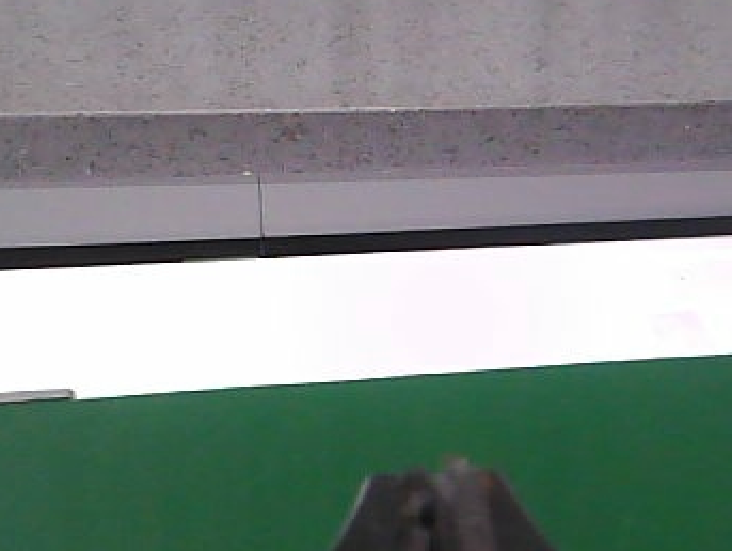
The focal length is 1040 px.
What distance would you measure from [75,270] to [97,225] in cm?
2.8

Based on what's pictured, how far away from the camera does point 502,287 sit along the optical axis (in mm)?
598

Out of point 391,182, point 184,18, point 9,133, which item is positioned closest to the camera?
point 9,133

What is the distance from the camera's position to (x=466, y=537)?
0.09 metres

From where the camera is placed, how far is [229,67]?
0.61m

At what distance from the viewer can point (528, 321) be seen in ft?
1.88

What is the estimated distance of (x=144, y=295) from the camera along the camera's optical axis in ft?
1.95

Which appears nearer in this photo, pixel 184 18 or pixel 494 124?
pixel 494 124

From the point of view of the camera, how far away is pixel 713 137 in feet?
1.95

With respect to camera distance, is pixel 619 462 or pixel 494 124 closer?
pixel 619 462

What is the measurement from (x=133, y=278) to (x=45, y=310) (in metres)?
0.05

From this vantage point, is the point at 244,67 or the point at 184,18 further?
the point at 184,18

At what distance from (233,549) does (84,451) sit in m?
0.08

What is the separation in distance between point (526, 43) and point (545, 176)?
8.9 centimetres

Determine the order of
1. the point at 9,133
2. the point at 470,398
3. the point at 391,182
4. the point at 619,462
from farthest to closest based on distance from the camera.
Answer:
the point at 391,182 → the point at 9,133 → the point at 470,398 → the point at 619,462

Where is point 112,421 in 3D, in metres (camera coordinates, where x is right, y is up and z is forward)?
(-0.098, -0.057, 0.411)

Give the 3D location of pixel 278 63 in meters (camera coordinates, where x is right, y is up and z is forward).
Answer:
(-0.051, 0.124, 0.619)

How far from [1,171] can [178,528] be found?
287 millimetres

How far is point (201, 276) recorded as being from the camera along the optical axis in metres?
0.61

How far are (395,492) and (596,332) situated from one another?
0.47 meters

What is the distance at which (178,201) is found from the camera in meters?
0.61

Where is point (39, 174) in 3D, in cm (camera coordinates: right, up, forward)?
(-17.5, 5.4, 57.9)

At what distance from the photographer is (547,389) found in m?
0.42
